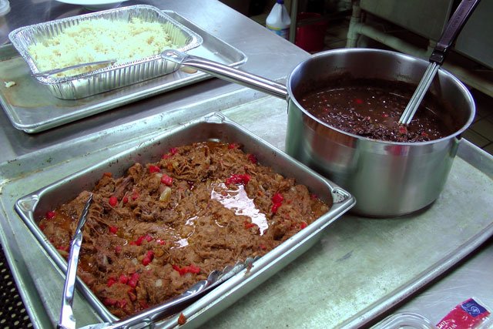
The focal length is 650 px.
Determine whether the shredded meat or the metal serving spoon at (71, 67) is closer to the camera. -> the shredded meat
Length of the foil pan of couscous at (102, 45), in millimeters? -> 293mm
